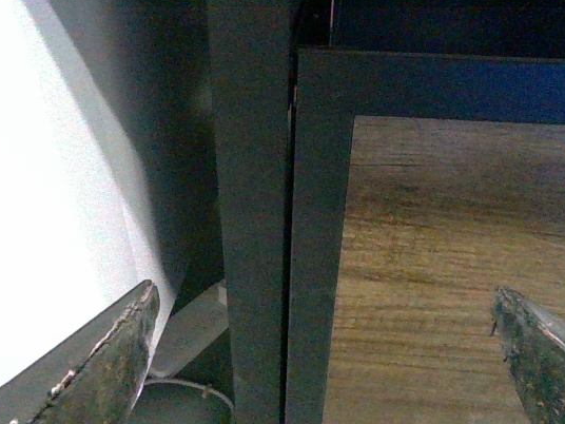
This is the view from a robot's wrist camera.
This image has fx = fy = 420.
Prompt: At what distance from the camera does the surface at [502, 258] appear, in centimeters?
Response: roughly 23.3 cm

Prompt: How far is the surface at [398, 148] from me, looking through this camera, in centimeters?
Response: roughly 20.3 cm

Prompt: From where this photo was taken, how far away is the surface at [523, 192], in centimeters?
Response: roughly 21.0 cm

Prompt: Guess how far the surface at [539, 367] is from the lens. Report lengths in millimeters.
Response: roughly 82 mm

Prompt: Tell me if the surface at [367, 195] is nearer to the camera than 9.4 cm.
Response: no

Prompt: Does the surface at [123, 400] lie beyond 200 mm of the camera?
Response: no

